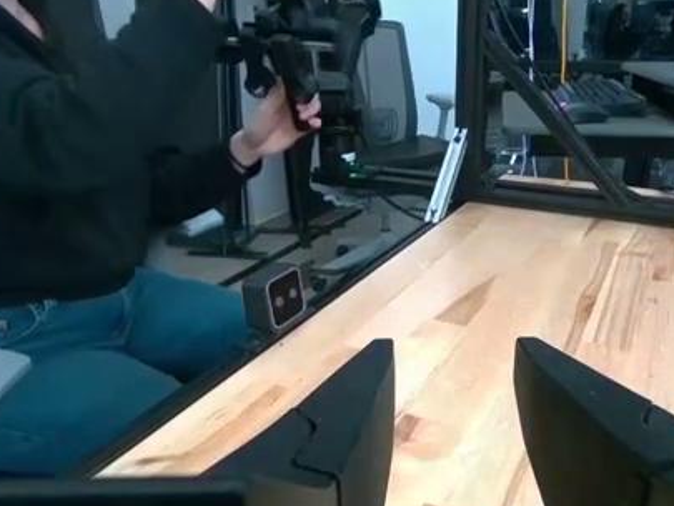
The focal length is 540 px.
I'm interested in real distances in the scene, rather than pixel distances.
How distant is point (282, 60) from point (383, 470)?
0.578 m

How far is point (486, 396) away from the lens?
1.217 ft

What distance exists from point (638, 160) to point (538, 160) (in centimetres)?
19.8

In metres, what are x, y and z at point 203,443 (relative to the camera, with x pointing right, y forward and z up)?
(-0.084, 0.355, -0.122)

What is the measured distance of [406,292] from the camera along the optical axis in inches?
21.05

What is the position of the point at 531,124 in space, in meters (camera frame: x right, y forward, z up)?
(0.419, 1.124, 0.277)

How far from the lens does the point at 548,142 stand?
43.83 inches

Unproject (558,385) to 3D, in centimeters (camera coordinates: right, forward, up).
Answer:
(3.4, 7.8, -2.0)

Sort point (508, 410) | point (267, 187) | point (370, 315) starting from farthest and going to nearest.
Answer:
point (267, 187)
point (370, 315)
point (508, 410)

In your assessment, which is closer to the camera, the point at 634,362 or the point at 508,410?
the point at 508,410

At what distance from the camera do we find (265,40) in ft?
1.976

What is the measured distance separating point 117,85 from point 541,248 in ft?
1.539

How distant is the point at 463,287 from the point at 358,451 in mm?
489

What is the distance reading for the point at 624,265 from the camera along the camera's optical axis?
0.556 m

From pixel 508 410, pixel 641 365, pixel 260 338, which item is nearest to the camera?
pixel 508 410

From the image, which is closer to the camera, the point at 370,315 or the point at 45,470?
the point at 370,315

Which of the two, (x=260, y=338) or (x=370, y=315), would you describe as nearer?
(x=260, y=338)

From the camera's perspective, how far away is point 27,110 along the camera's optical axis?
0.495 meters

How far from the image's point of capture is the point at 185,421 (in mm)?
376

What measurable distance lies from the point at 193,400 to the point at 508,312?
27.6 cm

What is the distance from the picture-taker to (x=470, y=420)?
0.348 m

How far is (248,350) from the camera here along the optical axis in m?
0.450

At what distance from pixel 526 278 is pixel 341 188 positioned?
47.0 centimetres
